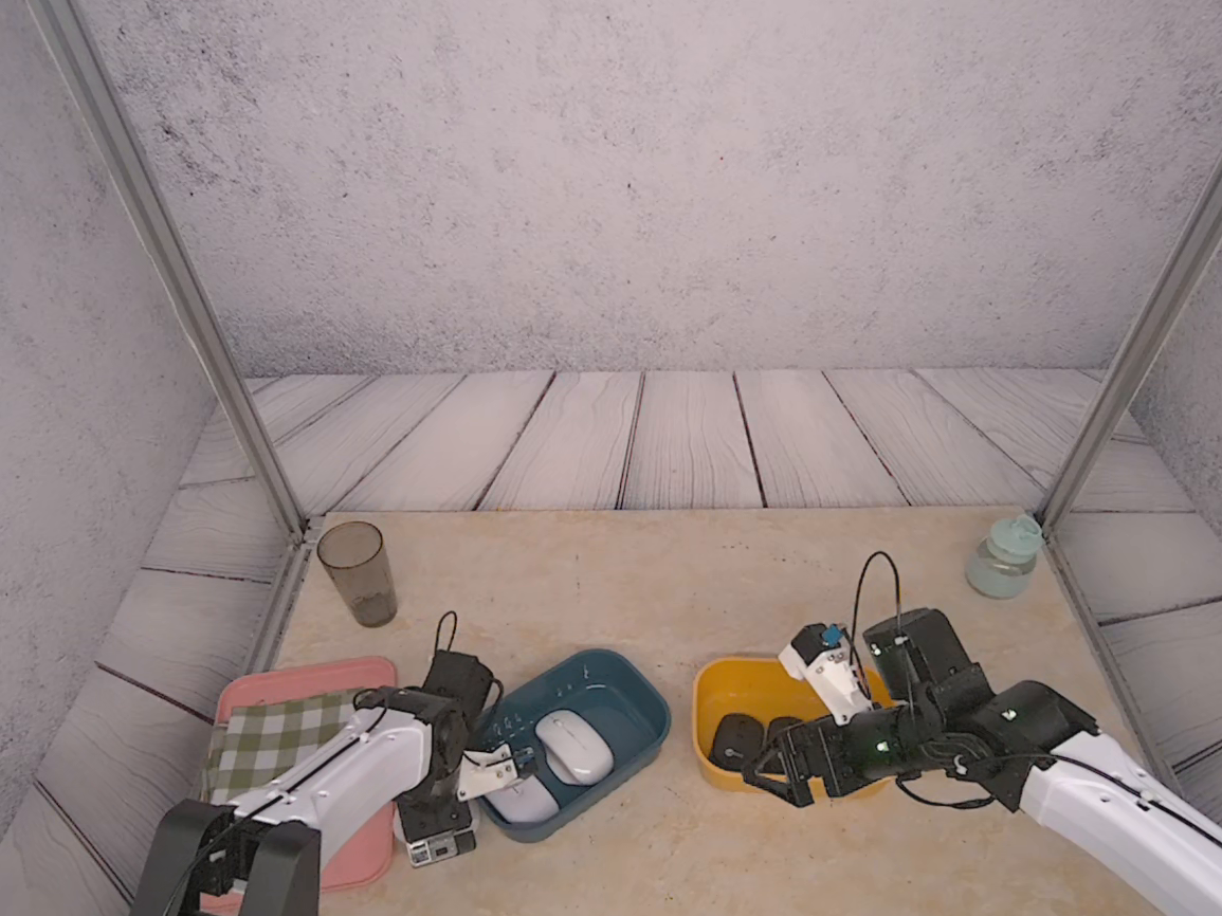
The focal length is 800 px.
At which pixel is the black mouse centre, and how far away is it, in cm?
(737, 739), 96.0 cm
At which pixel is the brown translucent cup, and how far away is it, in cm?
(351, 553), 102.5 cm
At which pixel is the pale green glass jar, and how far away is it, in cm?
(998, 568), 109.1 cm
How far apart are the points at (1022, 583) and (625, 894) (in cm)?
70.8
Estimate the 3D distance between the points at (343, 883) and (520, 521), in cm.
58.2
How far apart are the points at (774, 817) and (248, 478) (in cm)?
86.5
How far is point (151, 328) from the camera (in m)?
0.935
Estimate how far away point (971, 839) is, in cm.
90.7
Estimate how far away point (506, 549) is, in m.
1.219
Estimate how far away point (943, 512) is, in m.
1.258
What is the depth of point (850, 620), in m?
0.706
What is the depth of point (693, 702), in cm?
95.0
